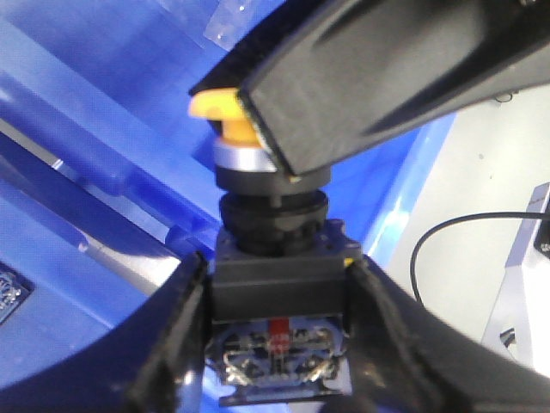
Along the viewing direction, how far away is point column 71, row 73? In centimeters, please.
16.1

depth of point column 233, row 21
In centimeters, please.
36.5

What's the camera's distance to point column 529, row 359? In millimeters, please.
415

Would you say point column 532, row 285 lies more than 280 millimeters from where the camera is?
yes

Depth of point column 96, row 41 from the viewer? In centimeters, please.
31.4

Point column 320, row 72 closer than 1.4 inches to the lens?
no

